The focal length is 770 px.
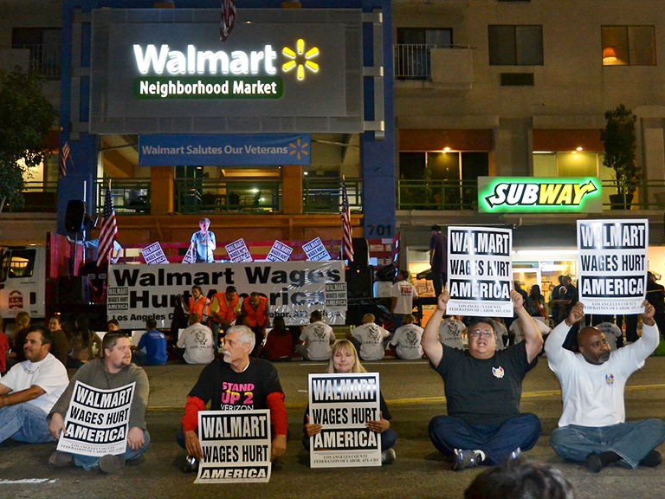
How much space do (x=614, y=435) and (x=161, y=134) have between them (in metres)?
18.1

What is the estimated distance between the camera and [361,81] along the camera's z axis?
889 inches

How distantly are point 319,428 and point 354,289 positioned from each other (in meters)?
12.2

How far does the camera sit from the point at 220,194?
85.8ft

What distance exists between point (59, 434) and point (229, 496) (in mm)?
1895

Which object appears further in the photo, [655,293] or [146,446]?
[655,293]

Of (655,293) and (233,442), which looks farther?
(655,293)

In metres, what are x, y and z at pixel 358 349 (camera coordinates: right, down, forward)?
(0.51, 1.98, 15.30)

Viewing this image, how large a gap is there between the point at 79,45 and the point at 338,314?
38.3ft

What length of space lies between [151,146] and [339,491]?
18069 mm

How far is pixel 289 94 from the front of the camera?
22450 mm

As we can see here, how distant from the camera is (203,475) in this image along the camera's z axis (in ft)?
21.7

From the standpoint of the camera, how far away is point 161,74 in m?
22.2

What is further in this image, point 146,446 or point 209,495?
point 146,446

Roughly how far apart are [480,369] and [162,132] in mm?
17146

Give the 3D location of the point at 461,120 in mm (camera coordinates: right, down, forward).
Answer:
(4658, -4658, 28026)

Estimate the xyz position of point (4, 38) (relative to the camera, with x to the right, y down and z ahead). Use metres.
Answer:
(-12.00, -7.72, 28.29)

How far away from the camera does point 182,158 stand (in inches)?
899

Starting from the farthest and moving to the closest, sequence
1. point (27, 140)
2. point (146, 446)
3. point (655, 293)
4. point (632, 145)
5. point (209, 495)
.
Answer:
point (632, 145), point (27, 140), point (655, 293), point (146, 446), point (209, 495)

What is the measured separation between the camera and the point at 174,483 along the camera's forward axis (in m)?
6.55

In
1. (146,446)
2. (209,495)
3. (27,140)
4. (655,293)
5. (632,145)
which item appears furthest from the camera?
(632,145)

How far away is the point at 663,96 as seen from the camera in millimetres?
28637

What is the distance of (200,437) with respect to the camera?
6.62 meters
